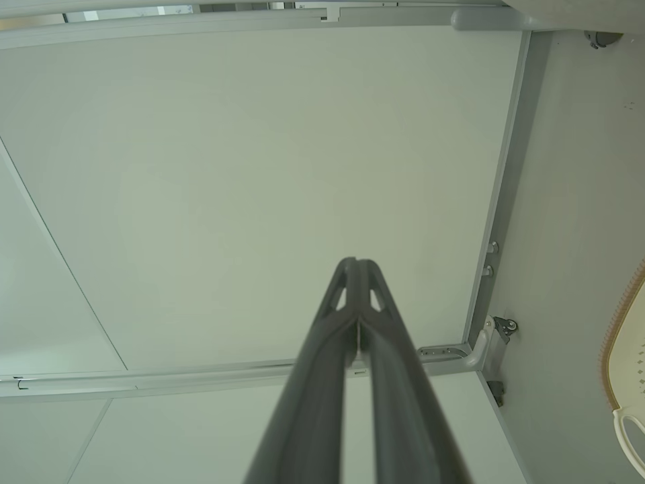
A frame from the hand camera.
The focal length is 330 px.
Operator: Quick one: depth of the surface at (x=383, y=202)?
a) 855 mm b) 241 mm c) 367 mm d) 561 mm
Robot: a)
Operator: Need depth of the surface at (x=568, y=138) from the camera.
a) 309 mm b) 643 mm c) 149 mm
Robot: b)
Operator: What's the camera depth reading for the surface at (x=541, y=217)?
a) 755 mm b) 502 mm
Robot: a)
